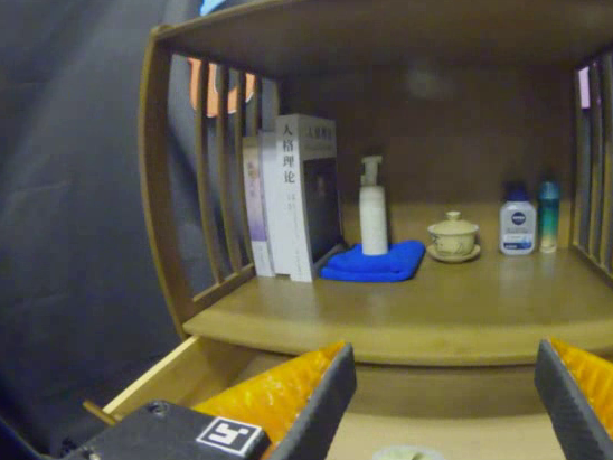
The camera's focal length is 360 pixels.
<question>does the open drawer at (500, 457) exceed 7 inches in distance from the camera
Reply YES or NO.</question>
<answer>YES</answer>
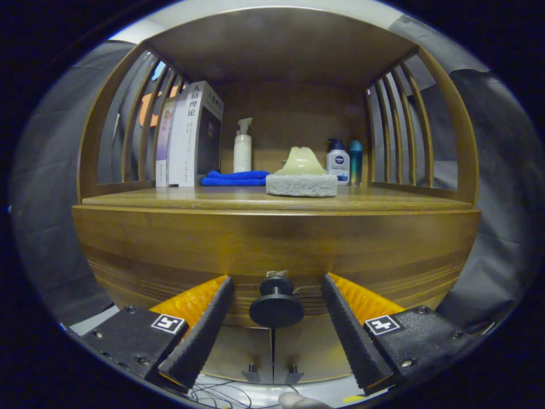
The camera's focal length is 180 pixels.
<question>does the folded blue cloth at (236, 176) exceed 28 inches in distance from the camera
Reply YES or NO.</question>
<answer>NO</answer>
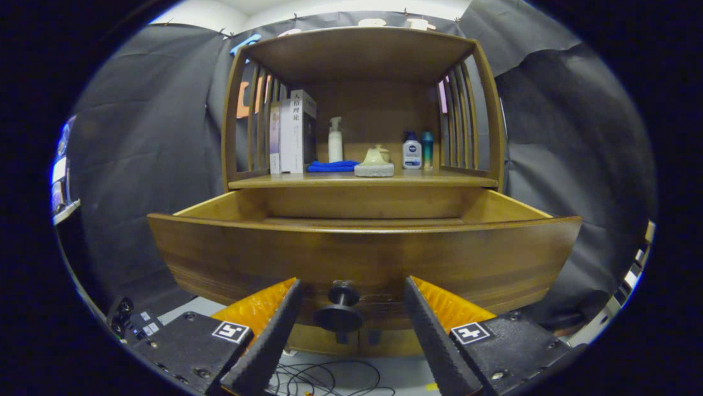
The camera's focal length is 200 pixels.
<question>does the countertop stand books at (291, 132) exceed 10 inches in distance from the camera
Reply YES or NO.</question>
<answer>YES</answer>
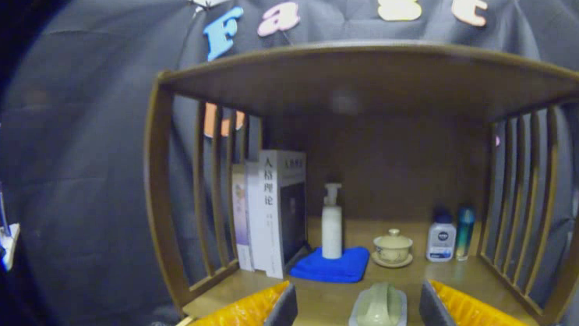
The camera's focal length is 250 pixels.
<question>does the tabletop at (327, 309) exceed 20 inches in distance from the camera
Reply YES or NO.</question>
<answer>NO</answer>
